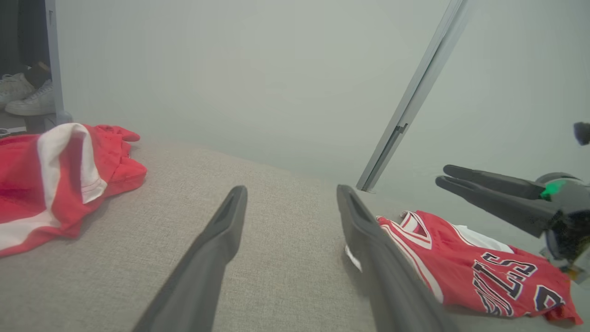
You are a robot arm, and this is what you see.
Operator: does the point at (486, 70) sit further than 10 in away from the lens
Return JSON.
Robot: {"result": true}
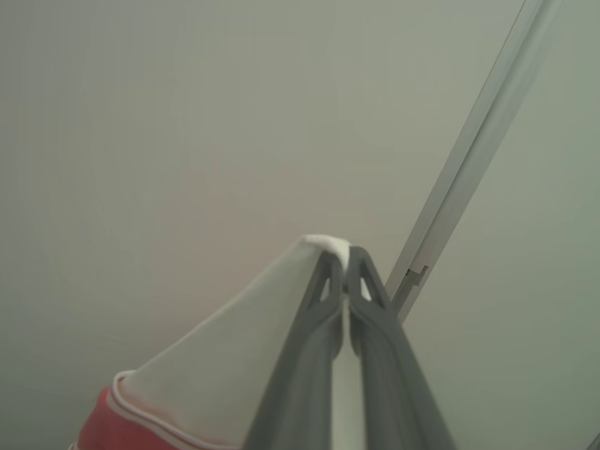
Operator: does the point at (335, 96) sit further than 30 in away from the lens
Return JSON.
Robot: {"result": false}
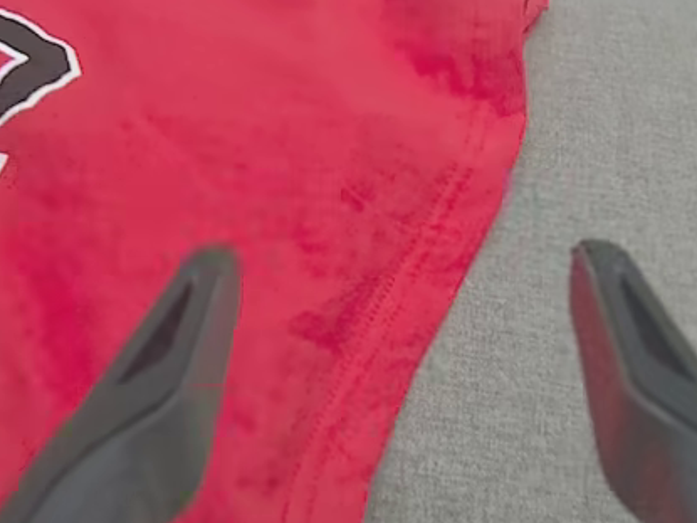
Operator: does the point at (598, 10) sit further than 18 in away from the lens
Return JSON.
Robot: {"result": false}
